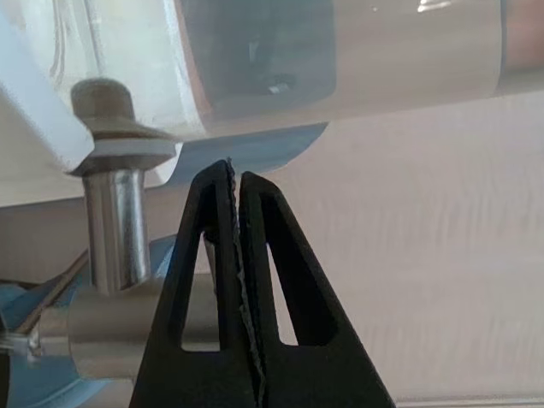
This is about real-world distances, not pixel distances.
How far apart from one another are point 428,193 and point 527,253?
19.7 cm

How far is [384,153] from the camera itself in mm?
1050

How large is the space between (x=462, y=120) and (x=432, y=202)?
0.495 feet

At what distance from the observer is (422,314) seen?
110.1cm

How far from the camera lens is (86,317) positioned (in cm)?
15.0

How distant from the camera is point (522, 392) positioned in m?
1.11

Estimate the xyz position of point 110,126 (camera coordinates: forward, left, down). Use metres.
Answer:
(0.133, 0.040, -0.019)

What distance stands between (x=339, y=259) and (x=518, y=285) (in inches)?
12.29

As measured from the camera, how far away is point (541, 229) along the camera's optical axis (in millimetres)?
1052

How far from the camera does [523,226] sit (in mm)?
1053

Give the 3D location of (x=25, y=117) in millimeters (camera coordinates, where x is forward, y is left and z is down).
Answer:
(106, 50, -17)

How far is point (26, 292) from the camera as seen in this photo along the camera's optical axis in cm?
107.5

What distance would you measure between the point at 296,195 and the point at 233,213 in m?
0.96

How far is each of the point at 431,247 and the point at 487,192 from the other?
0.444ft

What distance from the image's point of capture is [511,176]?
103.8cm

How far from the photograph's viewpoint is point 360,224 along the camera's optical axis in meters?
1.08

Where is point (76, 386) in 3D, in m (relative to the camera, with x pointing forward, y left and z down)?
(0.671, 0.246, 0.231)

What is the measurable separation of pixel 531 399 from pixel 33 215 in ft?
3.60
